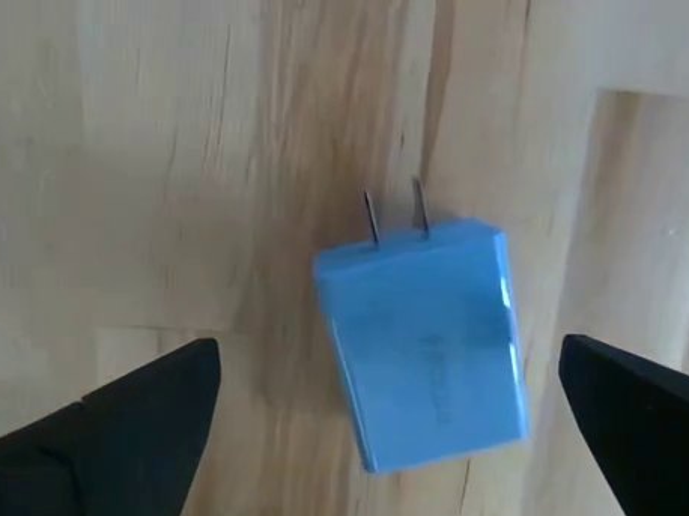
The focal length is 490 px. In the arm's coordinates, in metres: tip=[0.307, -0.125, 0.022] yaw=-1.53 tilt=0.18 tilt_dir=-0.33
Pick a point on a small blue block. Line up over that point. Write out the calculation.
Small blue block: pixel (415, 295)
Spot straight below the gripper: (399, 347)
Gap right in the picture ≈ 0.004 m
Gap up in the picture ≈ 0.013 m
Picture right, in the arm's axes = (cos(yaw), sin(yaw)) = (cos(-1.53), sin(-1.53)) = (0.041, -0.999)
Picture up, in the arm's axes = (-sin(yaw), cos(yaw)) = (0.999, 0.041)
Move = gap right × picture right + gap up × picture up = 0.004 × (0.041, -0.999) + 0.013 × (0.999, 0.041) = (0.013, -0.003) m
New position = tip + move = (0.307, -0.125) + (0.013, -0.003) = (0.320, -0.128) m
Length of the move = √(0.013² + (-0.003)²) = 0.013 m
Lined up before the move (within 0.02 m)? 0.013 < 0.02, so yes
